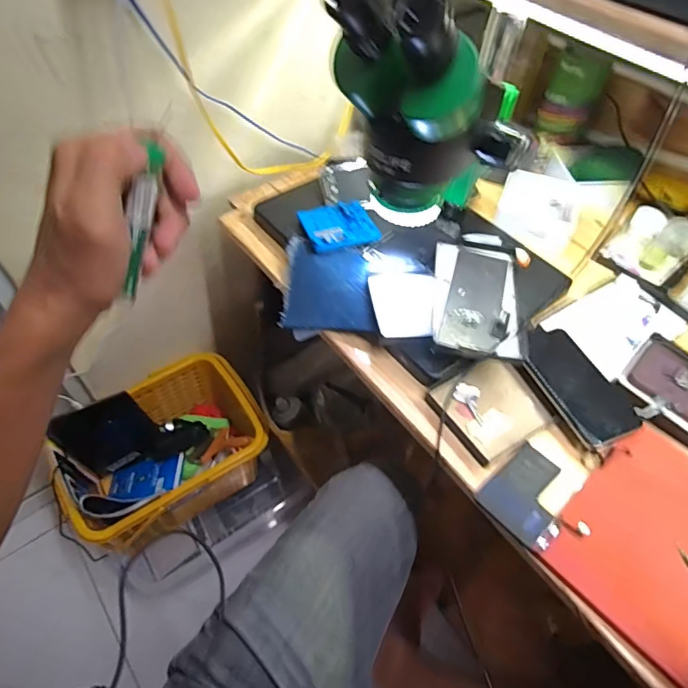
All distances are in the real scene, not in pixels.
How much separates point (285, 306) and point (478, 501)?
316 mm

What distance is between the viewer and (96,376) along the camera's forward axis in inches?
33.24

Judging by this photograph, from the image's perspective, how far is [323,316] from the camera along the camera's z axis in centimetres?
58.8

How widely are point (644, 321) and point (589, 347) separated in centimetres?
10.7

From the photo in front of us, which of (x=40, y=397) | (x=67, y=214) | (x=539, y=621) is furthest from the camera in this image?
(x=539, y=621)

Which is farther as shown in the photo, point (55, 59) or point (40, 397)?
point (55, 59)

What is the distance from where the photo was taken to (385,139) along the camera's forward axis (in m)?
0.44

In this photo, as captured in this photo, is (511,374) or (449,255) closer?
(511,374)

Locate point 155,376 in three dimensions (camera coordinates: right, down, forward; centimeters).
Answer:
(-36.6, 6.3, 92.7)

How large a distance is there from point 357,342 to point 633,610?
1.198ft

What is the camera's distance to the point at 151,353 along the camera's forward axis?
0.89 meters

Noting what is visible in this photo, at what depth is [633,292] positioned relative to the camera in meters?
0.65

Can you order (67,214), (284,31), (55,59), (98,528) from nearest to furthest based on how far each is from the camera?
(67,214)
(55,59)
(284,31)
(98,528)

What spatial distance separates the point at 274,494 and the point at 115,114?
0.83 m

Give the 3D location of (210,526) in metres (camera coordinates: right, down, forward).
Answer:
(-0.277, 0.377, 0.990)

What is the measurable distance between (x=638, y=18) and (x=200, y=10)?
46.8 centimetres

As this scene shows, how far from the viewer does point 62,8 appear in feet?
1.60

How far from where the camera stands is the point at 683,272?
68.1 centimetres

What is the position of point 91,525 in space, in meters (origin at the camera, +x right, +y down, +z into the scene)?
(-0.405, 0.290, 0.757)

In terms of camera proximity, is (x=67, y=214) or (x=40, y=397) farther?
(x=40, y=397)

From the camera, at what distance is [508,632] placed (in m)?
0.89

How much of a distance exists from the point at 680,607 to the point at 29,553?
3.700ft

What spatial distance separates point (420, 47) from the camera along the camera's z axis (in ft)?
1.10
